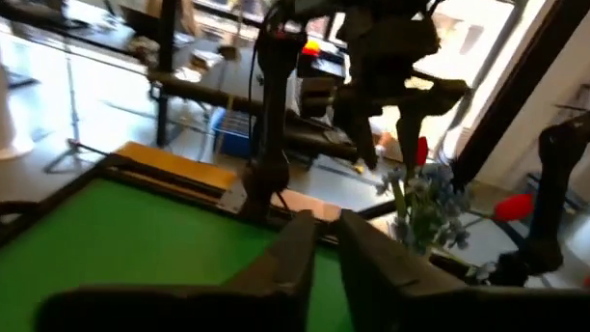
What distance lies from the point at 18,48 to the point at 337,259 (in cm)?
415.3

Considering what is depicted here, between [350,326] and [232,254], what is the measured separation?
256mm

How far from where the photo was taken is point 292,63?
614mm

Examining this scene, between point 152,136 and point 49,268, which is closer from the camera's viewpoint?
point 49,268

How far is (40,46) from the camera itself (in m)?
3.406

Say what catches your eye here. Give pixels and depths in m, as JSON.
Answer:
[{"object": "blue flowers", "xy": [429, 198], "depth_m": 0.459}]

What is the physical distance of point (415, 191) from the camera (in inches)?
18.46

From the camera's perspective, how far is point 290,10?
1.850 feet

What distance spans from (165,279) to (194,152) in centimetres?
206.8

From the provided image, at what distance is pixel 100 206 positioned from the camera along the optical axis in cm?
62.8

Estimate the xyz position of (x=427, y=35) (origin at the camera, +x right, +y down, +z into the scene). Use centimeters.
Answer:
(13.2, -13.0, 30.8)

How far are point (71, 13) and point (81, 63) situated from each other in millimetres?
1549

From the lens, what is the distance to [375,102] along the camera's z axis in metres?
0.343

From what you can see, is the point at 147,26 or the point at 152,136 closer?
the point at 147,26

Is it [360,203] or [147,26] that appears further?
[360,203]

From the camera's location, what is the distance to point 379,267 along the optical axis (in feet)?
0.232

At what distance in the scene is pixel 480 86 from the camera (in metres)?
3.290

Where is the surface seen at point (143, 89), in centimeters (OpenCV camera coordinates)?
(-155.2, -78.2, 319.7)
